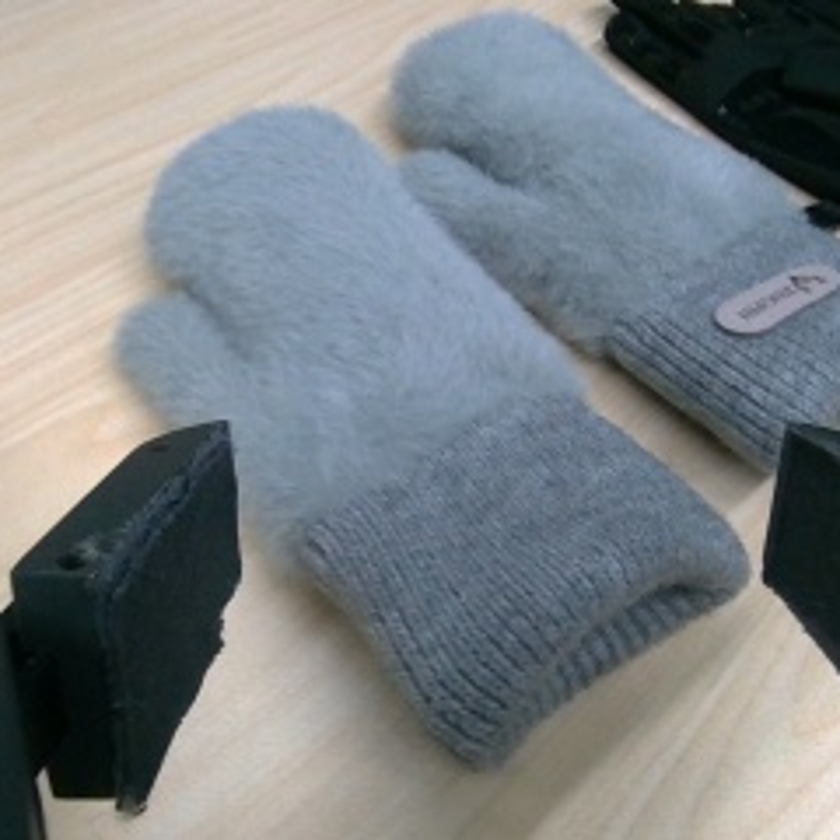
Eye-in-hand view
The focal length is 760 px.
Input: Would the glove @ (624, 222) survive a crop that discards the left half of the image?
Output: Yes.
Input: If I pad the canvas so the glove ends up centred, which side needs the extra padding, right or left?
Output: Right.
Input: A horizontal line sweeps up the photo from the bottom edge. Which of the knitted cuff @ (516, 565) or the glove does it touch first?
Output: The knitted cuff.
